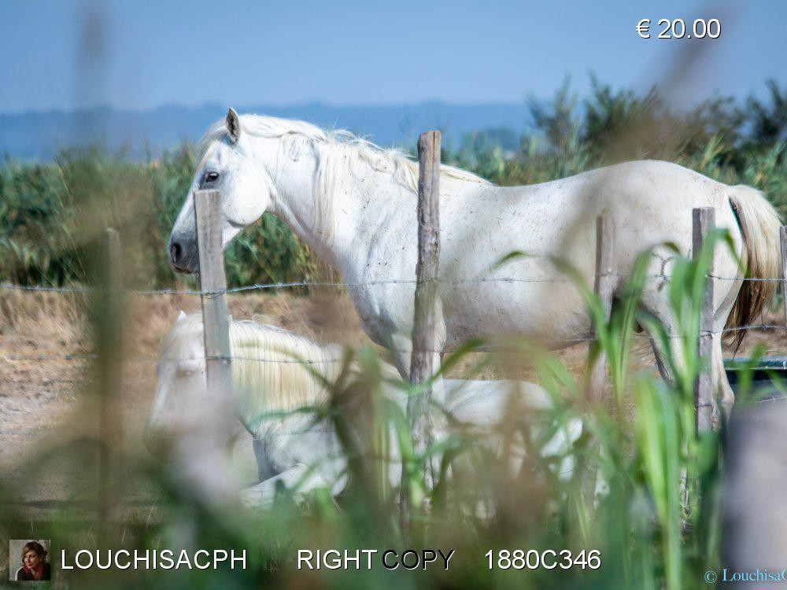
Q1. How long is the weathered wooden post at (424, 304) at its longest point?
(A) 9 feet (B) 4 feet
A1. (B)

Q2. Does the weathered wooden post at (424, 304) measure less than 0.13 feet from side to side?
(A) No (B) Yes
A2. (A)

